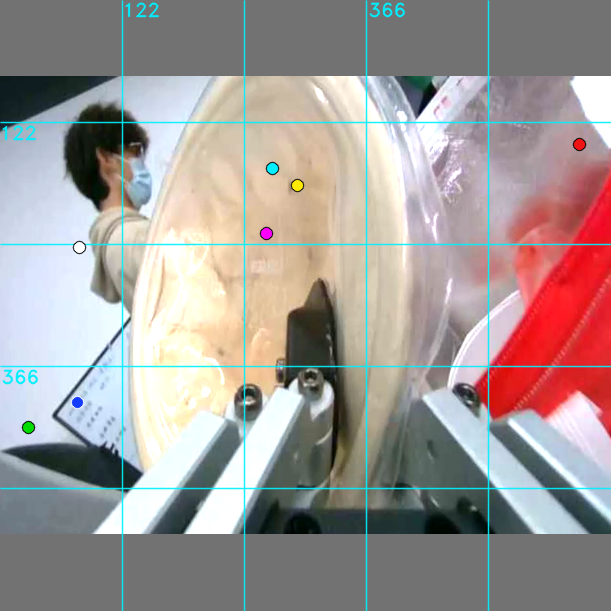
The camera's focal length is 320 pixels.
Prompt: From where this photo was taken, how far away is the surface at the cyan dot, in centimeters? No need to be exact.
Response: 17cm

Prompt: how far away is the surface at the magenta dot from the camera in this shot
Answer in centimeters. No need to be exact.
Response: 18cm

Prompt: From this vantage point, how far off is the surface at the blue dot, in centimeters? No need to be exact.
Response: 204cm

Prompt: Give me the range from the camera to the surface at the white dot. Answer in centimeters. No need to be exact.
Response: 260cm

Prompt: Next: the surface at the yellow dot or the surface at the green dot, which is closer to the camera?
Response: The surface at the yellow dot

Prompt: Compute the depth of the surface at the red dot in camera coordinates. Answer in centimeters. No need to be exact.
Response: 33cm

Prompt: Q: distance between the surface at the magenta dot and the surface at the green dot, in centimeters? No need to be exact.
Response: 273cm

